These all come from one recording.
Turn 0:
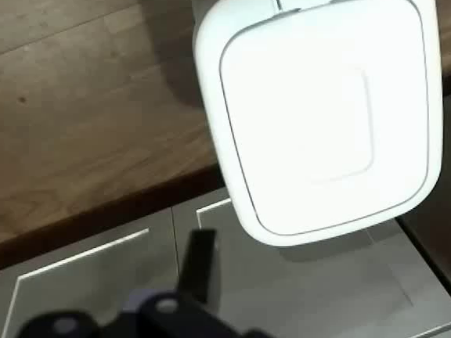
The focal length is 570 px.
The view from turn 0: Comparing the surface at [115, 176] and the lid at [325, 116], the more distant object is the surface at [115, 176].
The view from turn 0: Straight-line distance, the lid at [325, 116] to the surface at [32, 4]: 0.7 m.
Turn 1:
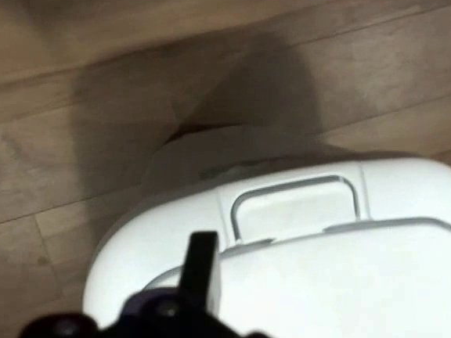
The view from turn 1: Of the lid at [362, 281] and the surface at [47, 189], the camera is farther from the surface at [47, 189].
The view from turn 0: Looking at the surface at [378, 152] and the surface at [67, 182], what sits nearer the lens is the surface at [378, 152].
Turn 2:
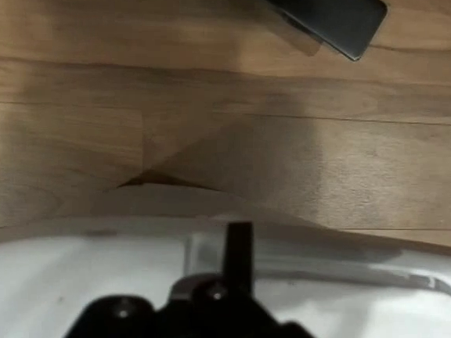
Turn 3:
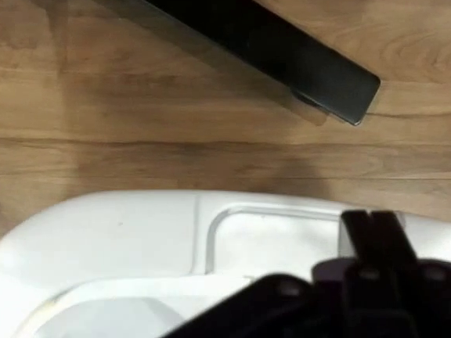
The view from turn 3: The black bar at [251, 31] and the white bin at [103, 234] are 0.6 m apart.
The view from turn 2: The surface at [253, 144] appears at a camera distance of 0.8 m.
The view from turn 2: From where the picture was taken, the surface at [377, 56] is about 0.8 m away.
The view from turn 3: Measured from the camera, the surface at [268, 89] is 0.9 m away.
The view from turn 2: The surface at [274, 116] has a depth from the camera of 0.8 m.
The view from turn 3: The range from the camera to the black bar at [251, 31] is 0.8 m.
